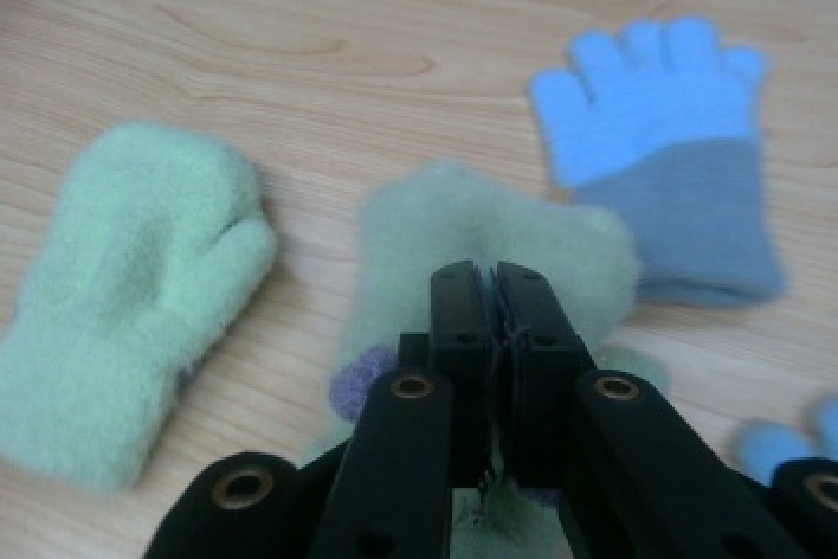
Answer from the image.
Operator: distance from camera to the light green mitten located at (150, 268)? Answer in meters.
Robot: I'd estimate 0.156 m.
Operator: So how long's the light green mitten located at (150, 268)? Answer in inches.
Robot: Estimated 4.2 in.
